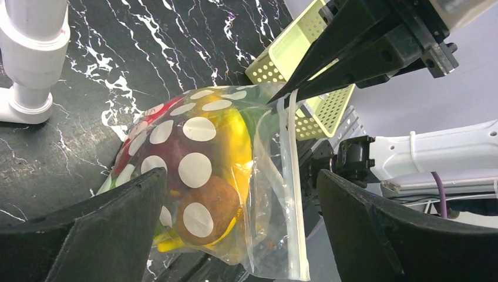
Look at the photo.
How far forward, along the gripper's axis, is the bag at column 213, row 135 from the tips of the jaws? around 65 mm
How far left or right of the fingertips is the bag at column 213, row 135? left 25 mm
